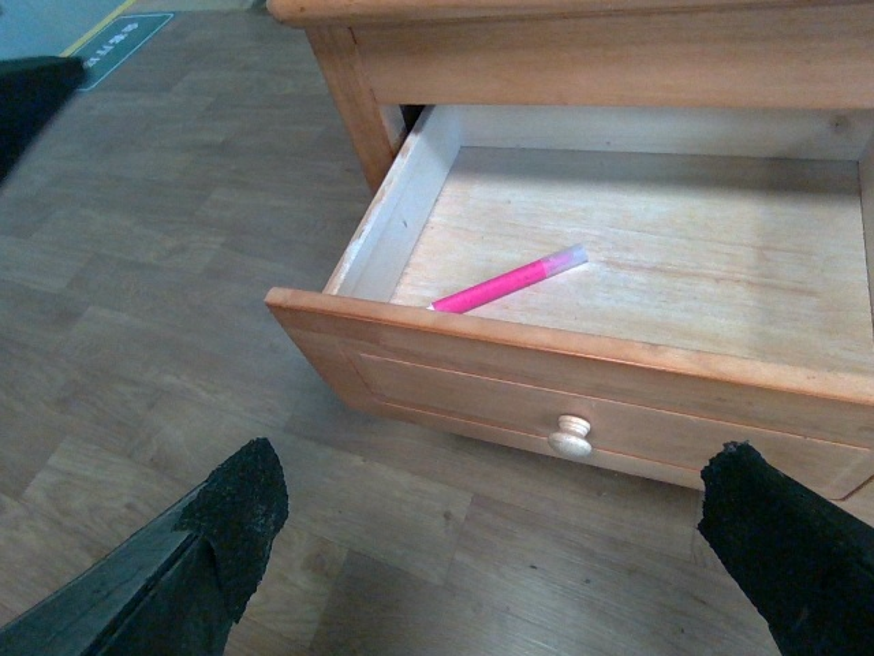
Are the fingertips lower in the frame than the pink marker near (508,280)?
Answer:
Yes.
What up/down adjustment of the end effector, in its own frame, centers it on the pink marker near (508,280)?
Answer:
It's 0.11 m down.
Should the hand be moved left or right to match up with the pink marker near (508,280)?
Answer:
Should be right.
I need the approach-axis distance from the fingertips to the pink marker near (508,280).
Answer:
Close to 0.31 m.
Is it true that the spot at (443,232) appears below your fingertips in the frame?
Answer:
No.
